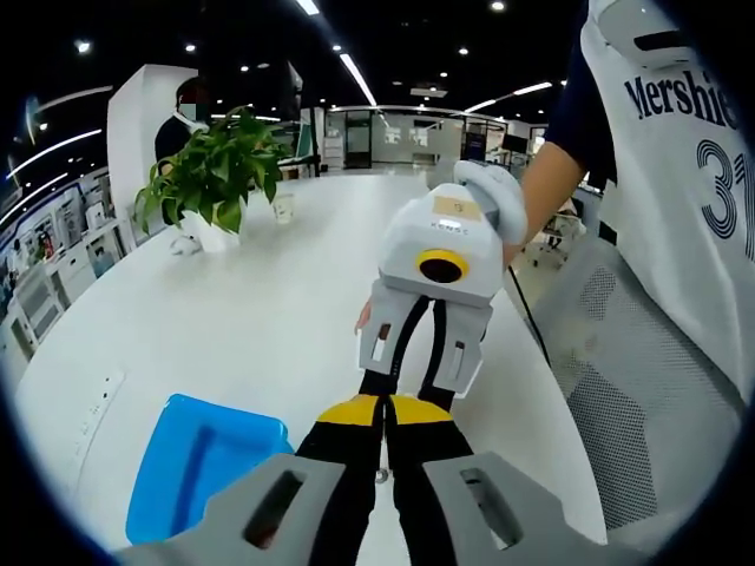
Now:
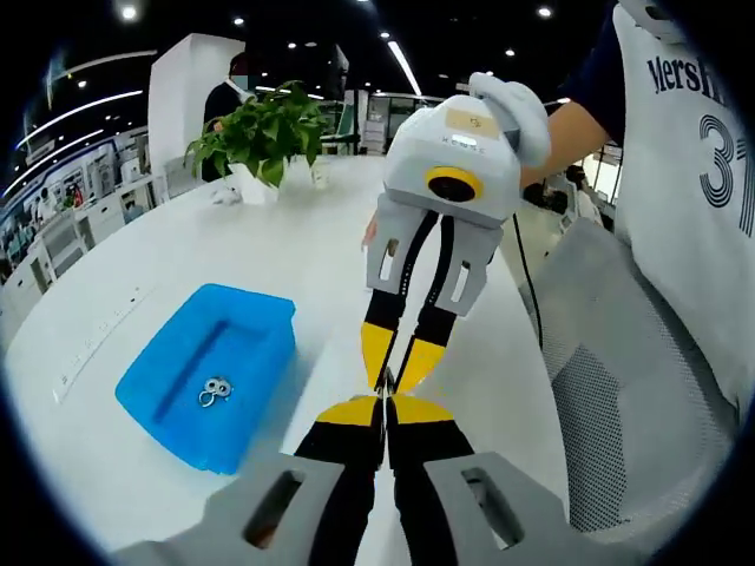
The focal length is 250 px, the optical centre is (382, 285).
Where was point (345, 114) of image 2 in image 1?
[302, 135]
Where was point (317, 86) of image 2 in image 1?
[273, 108]
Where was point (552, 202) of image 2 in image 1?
hidden
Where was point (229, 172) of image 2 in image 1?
[184, 218]
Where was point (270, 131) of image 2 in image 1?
[221, 170]
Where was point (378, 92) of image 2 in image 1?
[333, 107]
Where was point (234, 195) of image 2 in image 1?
[193, 243]
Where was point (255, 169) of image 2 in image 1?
[209, 215]
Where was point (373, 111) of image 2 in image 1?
[330, 127]
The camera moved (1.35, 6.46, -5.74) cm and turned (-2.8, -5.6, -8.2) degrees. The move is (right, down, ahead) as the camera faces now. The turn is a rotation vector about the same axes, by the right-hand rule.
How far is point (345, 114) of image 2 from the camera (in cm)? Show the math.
Match in image 1: (302, 135)
Lens distortion: too large to triangulate
Estimated depth: about 146.6 cm
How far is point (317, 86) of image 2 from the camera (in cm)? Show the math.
Match in image 1: (273, 108)
Lens distortion: too large to triangulate
Estimated depth: about 452.7 cm
